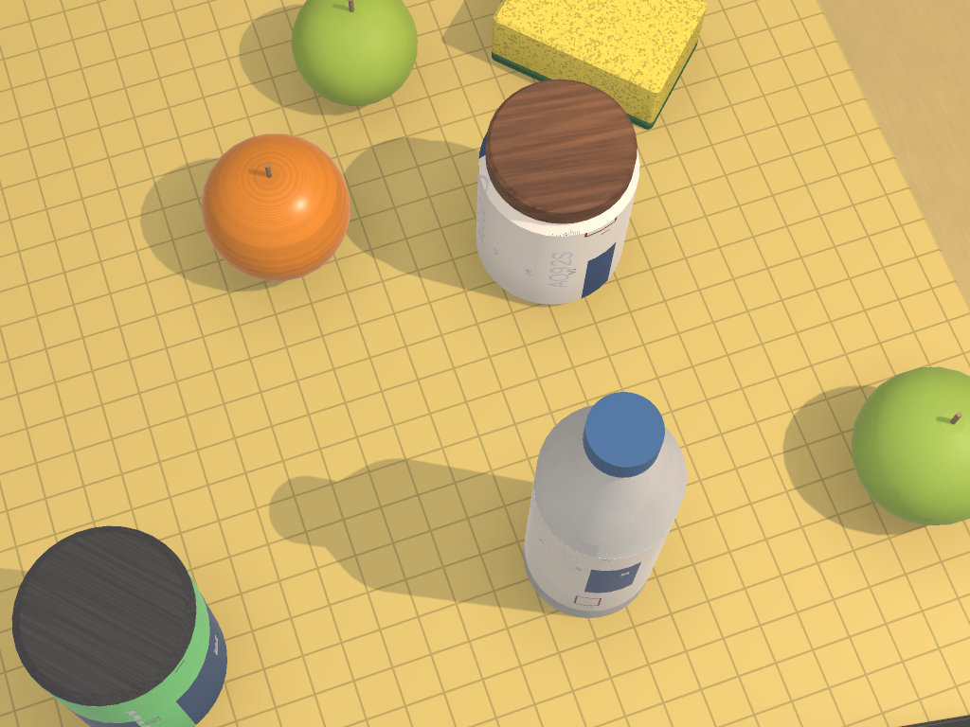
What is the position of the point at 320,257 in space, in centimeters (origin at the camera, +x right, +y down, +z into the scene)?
(-8.0, -5.1, 81.0)

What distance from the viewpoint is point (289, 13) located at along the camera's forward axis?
90.2 cm

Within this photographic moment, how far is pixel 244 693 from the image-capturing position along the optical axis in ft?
2.519

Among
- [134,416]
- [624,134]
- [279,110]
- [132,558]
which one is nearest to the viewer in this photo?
[132,558]

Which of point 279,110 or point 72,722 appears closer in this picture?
point 72,722

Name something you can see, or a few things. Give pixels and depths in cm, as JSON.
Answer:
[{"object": "jar", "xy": [555, 190], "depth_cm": 74.9}, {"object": "can", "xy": [119, 631], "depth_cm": 66.6}]

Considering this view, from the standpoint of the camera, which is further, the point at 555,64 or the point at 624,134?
the point at 555,64

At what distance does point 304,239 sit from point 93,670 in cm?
23.6

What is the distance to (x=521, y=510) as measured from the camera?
2.633ft

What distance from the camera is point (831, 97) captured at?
0.890 meters

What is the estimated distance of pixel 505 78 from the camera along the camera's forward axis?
2.920 ft

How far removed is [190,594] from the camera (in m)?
0.675

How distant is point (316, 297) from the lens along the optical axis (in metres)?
0.841

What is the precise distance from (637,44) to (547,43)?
1.83 inches

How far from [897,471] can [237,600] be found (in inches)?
12.26

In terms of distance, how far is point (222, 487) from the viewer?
31.64 inches

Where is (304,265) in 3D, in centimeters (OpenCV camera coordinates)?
(-8.7, -4.8, 80.7)

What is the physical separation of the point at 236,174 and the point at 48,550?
21.0cm
